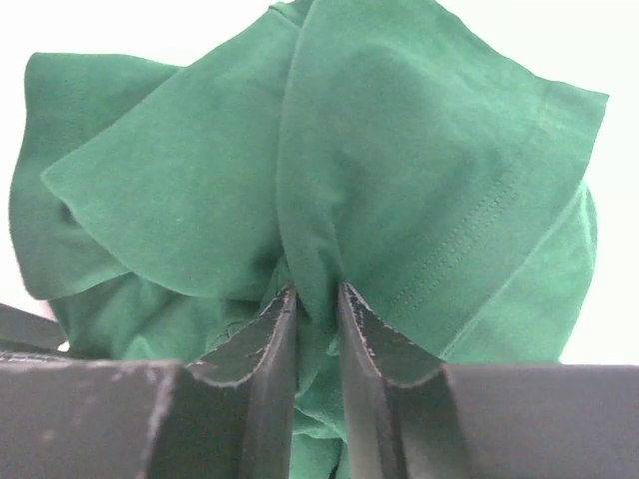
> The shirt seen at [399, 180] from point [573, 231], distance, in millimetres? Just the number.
76
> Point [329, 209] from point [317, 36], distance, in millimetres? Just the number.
67
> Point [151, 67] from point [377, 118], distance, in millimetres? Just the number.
101
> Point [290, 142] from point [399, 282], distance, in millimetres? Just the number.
66
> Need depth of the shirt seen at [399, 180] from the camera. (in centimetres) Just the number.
14.5
